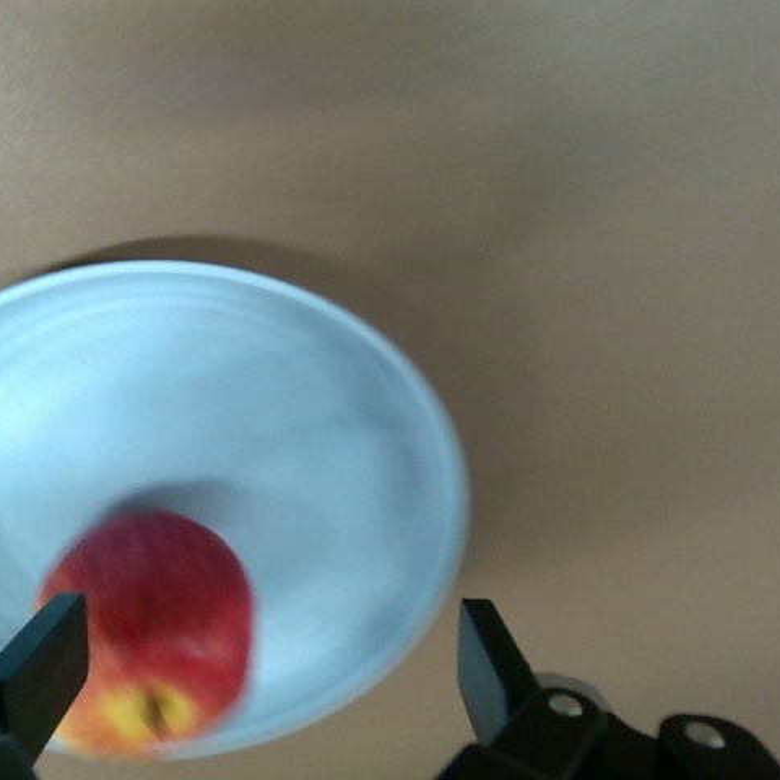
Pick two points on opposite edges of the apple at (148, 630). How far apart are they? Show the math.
True size ≈ 7.1 cm
Opposite edges: (131, 512), (166, 746)
Size in pixels = sqrt((166 - 131)^2 + (746 - 512)^2) = 237 px
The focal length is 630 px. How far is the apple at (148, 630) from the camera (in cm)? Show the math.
Distance = focal length * true size / size in pixels = 630 * 7.1 / 237 = 18.9 cm
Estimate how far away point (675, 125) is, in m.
0.201
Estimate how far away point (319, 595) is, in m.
0.250
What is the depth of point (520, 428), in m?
0.242
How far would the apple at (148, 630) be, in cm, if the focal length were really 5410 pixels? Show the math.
Distance = focal length * true size / size in pixels = 5410 * 7.1 / 237 = 162.1 cm
